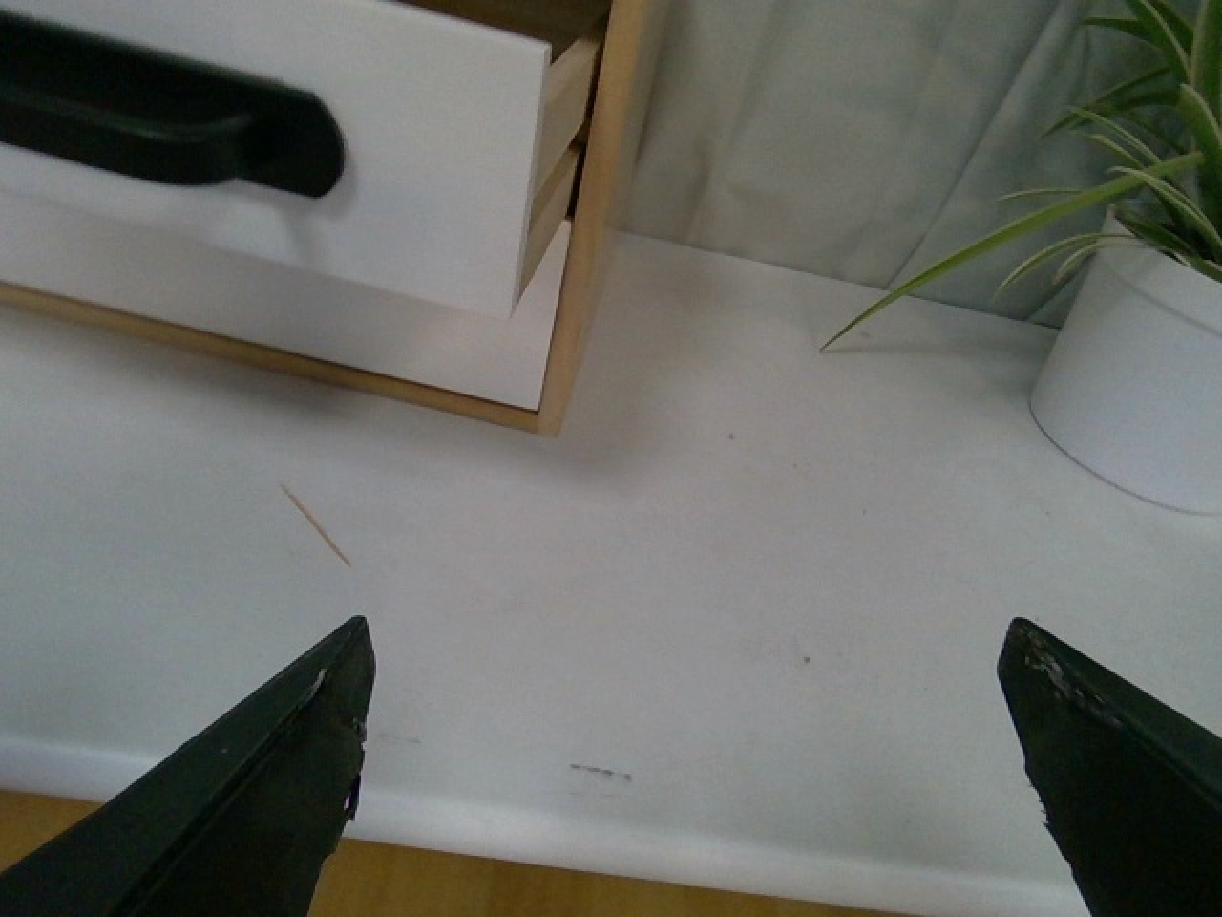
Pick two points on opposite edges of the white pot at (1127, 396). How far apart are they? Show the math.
Actual span ≈ 14.5 cm
Edges: (1126, 247), (1126, 490)
Span in pixels = 490 − 247 = 243 px
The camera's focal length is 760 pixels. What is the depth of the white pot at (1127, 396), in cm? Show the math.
Depth = focal length × actual span ÷ span in pixels = 760 × 14.5 ÷ 243 = 45.3 cm
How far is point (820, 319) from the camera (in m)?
0.56
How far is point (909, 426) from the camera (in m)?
0.47
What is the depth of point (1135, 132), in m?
0.49
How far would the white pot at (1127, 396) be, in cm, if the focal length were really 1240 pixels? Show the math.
Depth = focal length × actual span ÷ span in pixels = 1240 × 14.5 ÷ 243 = 74.0 cm
